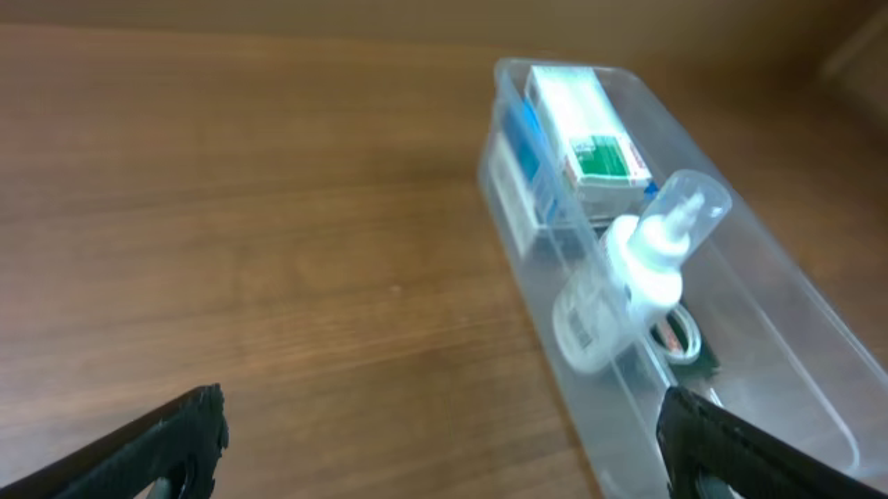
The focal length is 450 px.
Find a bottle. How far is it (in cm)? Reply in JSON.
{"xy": [648, 243], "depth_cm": 23.0}
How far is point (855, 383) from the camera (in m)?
0.254
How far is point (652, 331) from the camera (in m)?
0.302
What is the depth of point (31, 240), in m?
0.277
